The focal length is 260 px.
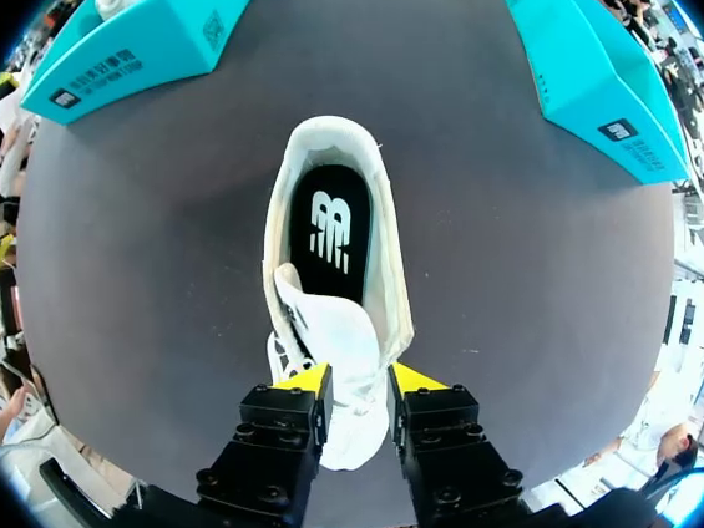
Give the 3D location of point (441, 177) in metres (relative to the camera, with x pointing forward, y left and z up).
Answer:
(0.233, -0.086, 0.084)

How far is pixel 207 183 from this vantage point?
0.723 feet

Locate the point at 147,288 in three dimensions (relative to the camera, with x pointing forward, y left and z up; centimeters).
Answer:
(22.2, 22.4, -2.5)

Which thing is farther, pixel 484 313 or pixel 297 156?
pixel 484 313

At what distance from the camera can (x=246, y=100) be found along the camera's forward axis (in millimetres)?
217

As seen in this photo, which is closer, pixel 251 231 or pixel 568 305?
pixel 251 231

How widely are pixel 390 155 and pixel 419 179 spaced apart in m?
0.036

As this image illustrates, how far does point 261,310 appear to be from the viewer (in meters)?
0.231

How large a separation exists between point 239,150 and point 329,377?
220 mm

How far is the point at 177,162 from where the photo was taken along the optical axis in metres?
0.216

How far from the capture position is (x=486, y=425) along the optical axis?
10.11 inches

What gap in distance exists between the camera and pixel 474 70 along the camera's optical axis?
227 mm

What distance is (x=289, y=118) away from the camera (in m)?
0.221

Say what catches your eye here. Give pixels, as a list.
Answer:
- white tongue (340, 328)

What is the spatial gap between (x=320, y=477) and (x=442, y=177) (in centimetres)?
37.5

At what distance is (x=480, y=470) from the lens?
4.7 cm

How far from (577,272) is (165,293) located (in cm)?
49.5
